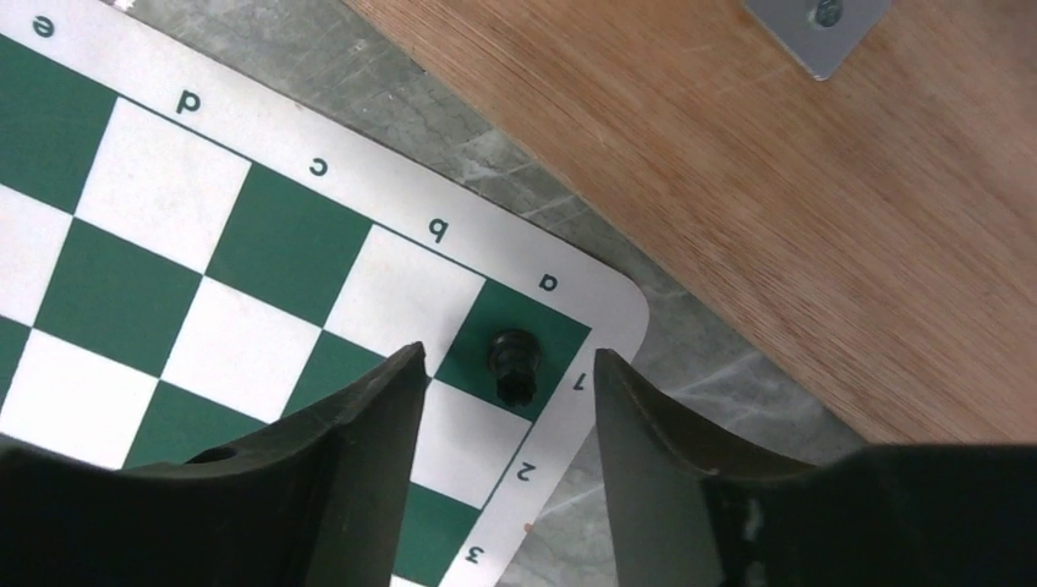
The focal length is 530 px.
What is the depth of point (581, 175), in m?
0.15
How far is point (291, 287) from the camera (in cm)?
15.8
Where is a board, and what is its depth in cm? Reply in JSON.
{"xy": [235, 251], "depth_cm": 15.4}
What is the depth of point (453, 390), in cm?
17.1
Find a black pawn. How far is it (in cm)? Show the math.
Location: (512, 345)
Edges: (489, 368), (537, 368)
Span in pixels = 537 - 489 = 48 px
True span ≈ 1.4 cm
Distance = focal length * true span / span in pixels = 530 * 1.4 / 48 = 15.5 cm
